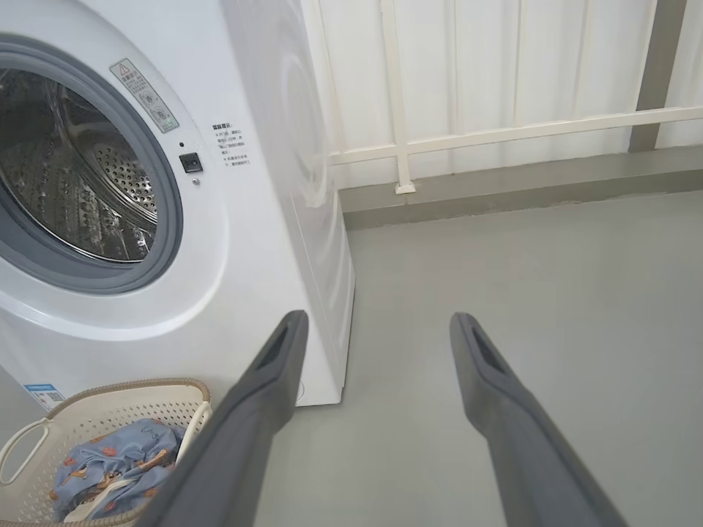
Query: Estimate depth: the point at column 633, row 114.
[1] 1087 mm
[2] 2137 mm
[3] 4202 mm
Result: [1] 1087 mm
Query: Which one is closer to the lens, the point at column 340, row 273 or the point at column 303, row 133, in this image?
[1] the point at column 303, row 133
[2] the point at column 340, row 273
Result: [1] the point at column 303, row 133
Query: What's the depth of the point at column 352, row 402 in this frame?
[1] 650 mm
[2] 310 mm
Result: [1] 650 mm
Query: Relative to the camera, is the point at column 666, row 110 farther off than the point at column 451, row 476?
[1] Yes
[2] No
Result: [1] Yes
